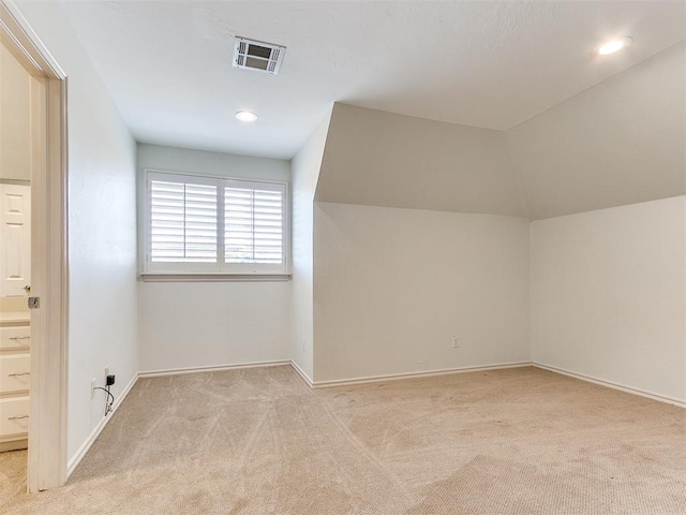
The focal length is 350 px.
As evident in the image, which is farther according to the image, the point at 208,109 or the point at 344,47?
the point at 208,109

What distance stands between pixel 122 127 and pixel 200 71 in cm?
124

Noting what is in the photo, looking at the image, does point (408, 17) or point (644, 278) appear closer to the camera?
point (408, 17)

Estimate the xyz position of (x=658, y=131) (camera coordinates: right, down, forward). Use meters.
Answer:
(2.41, -0.96, 2.69)

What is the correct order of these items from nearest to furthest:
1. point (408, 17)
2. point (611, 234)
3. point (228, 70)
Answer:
point (408, 17) < point (228, 70) < point (611, 234)

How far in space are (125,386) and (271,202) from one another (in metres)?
2.39

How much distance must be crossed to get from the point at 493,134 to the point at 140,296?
4.00m

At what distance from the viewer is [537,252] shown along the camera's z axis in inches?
169

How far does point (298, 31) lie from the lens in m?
2.00

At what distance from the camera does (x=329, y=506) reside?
1660mm

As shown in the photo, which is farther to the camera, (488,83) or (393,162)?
(393,162)

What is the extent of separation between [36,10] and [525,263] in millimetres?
4732

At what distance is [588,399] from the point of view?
309 cm

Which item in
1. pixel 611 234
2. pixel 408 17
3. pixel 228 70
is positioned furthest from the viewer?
pixel 611 234

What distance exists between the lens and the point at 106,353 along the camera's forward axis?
258 centimetres

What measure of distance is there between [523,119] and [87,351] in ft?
12.6

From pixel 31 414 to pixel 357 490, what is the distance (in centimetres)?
168

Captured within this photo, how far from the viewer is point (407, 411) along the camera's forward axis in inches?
111

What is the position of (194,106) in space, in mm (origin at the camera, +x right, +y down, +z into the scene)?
(-1238, -1256, 2943)

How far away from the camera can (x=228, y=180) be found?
410cm

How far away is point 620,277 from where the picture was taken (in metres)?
3.42

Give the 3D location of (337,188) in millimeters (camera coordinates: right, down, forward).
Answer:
(-58, -677, 3455)

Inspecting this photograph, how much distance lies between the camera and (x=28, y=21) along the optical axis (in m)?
1.51
